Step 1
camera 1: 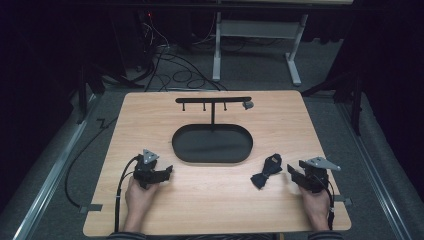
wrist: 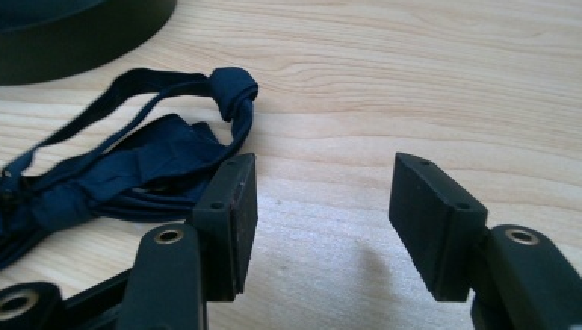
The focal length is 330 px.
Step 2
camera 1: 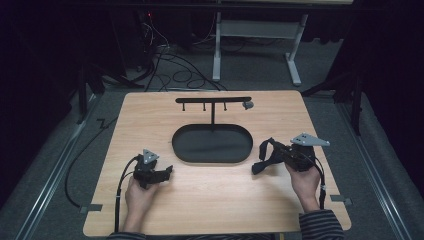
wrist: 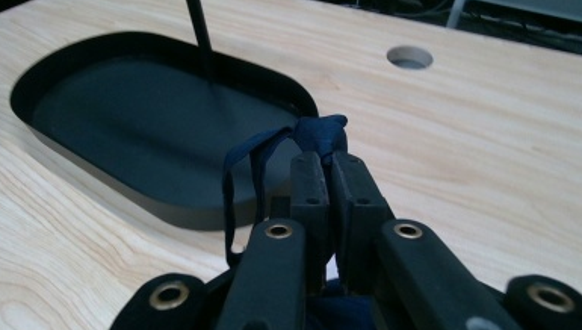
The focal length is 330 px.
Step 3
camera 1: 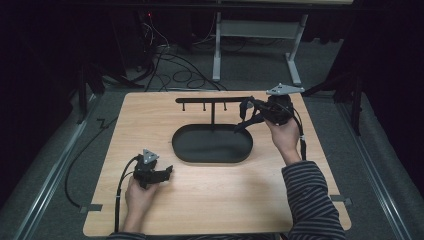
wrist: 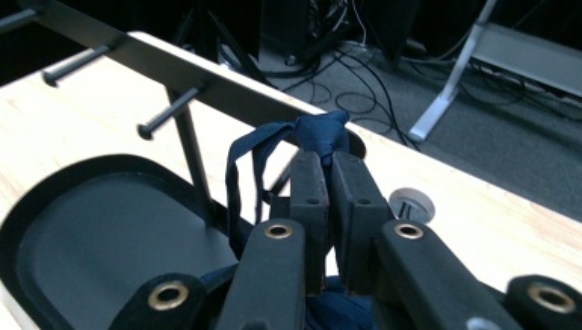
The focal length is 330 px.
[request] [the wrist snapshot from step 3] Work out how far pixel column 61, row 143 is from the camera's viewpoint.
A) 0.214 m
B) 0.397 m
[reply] B
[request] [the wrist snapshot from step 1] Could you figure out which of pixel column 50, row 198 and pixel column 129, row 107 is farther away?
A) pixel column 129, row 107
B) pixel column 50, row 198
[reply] A
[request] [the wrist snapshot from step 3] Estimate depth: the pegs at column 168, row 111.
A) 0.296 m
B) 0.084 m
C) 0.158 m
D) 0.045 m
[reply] C
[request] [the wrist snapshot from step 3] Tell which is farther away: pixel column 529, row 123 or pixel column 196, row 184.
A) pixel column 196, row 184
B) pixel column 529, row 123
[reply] B
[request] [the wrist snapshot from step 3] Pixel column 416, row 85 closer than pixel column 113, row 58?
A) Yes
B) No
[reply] B
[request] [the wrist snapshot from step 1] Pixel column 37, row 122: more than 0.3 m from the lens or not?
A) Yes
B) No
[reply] B
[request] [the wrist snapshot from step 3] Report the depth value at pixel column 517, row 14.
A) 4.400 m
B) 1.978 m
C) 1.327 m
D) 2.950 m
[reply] C
